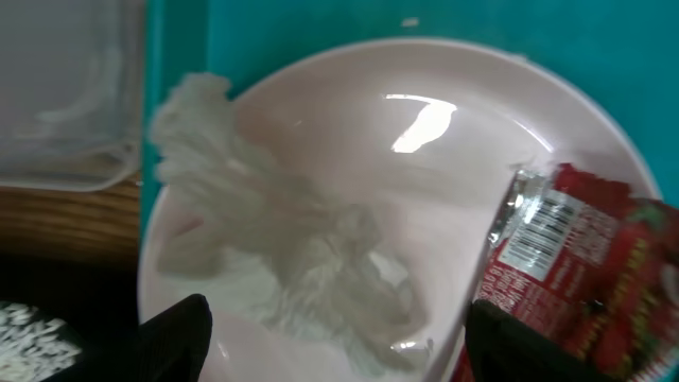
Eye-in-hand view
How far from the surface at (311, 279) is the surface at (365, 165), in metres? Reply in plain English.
The Euclidean distance from the surface at (365, 165) to the surface at (311, 279) measures 0.046 m.

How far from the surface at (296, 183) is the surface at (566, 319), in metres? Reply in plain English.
The Euclidean distance from the surface at (566, 319) to the surface at (296, 183) measures 0.096 m.

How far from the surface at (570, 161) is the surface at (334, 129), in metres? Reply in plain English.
The Euclidean distance from the surface at (334, 129) to the surface at (570, 161) measures 0.082 m.

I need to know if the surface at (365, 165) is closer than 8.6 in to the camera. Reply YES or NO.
YES

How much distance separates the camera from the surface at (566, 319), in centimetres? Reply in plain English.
Seen from the camera, the surface at (566, 319) lies at a depth of 10.5 cm.

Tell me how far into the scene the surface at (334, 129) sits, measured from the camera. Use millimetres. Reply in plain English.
Measured from the camera, the surface at (334, 129) is 124 mm away.

